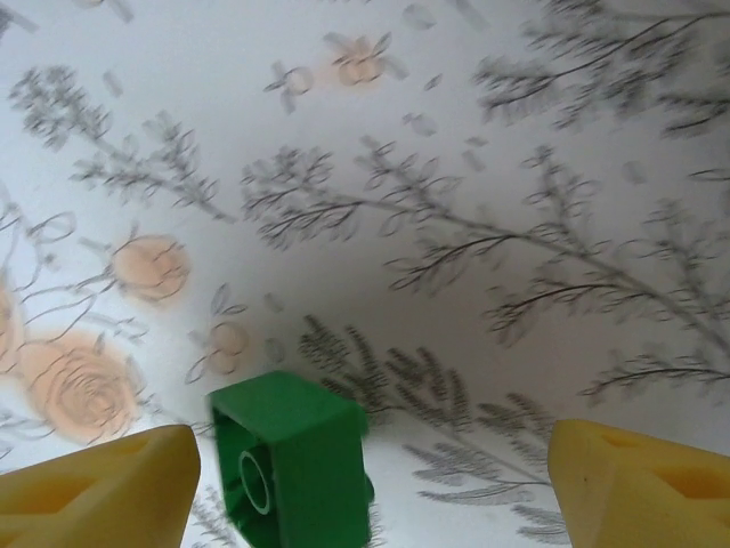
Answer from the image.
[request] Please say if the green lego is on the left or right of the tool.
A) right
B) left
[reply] B
